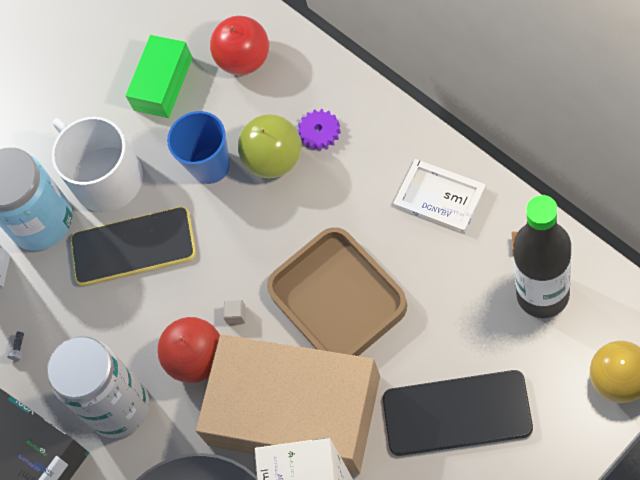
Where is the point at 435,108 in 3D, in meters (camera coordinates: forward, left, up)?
(2.420, -0.202, 0.230)

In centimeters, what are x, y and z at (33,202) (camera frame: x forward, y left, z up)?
(158.7, 32.9, 4.3)

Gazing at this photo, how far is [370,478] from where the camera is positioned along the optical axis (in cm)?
151.1

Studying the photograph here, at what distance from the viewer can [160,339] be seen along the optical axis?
155.2 cm

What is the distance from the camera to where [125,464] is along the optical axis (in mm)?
1560

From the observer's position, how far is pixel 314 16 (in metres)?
2.532

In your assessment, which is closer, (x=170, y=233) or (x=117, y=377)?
(x=117, y=377)

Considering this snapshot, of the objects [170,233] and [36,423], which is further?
[170,233]

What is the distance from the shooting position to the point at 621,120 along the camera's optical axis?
6.318ft

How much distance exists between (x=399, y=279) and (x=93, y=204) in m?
0.384

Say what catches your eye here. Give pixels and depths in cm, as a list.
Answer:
- box (287, 398): 149.4 cm
- ball (617, 371): 144.9 cm

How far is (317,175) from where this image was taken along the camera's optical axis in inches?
65.60

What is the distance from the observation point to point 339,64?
172.2cm

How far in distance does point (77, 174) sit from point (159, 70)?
0.538 feet

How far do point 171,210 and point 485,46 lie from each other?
0.645m

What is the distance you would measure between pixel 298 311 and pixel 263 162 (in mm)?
180

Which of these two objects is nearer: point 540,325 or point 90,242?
point 540,325

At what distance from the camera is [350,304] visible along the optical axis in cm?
159.1
